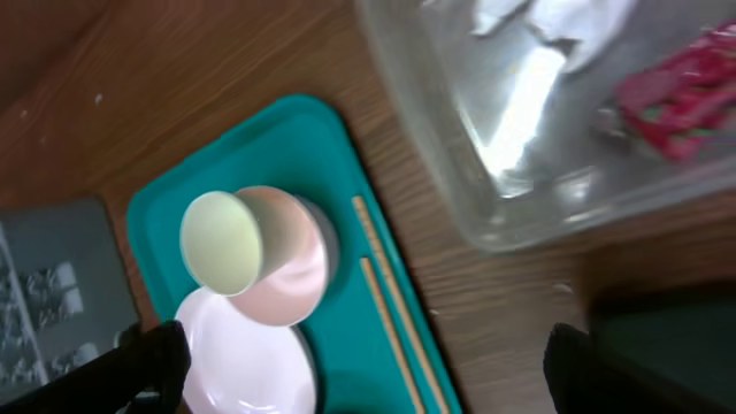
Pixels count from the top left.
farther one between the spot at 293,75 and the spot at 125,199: the spot at 125,199
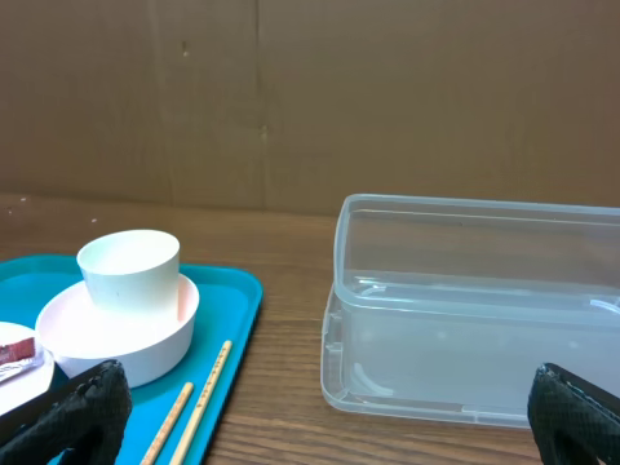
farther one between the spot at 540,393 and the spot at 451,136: the spot at 451,136
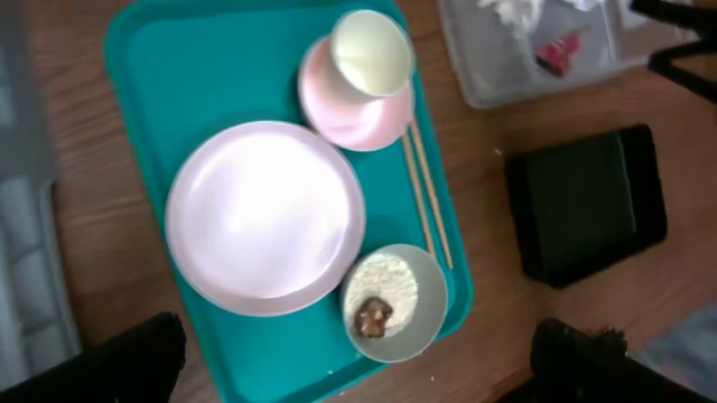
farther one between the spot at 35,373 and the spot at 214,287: the spot at 214,287
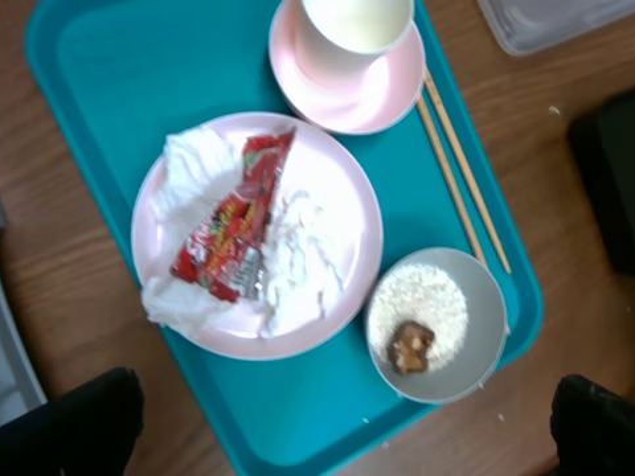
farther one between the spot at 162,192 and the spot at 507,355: the spot at 507,355
